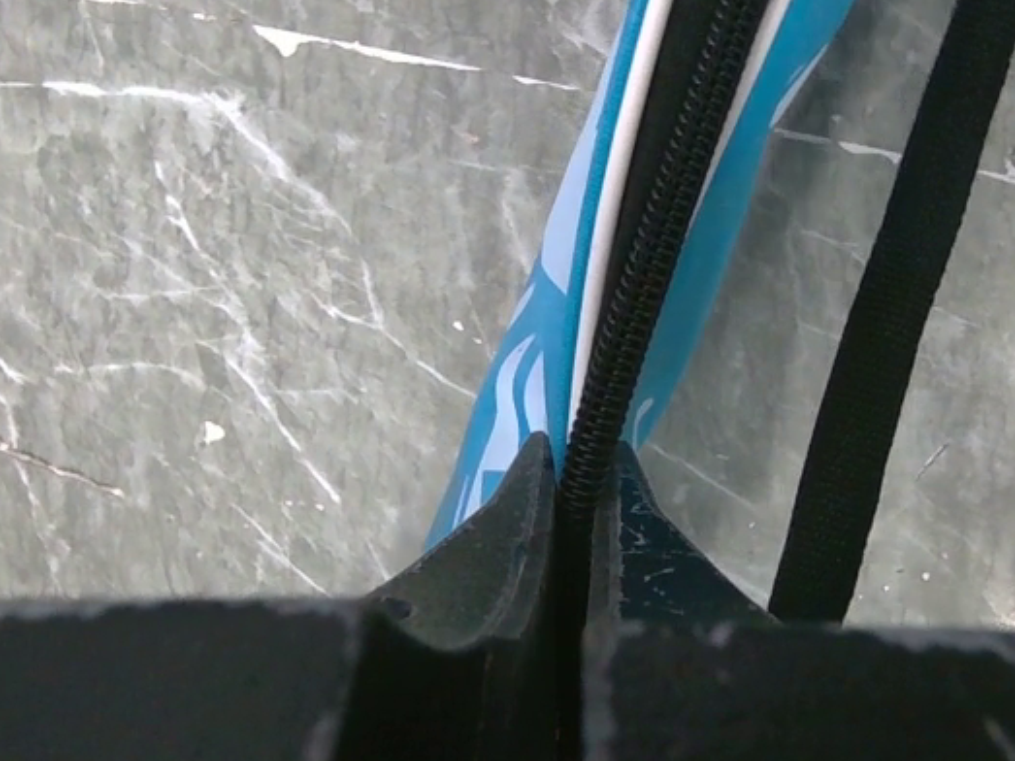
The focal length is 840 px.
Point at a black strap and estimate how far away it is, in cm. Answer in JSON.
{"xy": [841, 482], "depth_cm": 32.1}
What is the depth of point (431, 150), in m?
0.34
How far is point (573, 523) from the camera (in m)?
0.11
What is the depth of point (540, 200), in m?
0.33
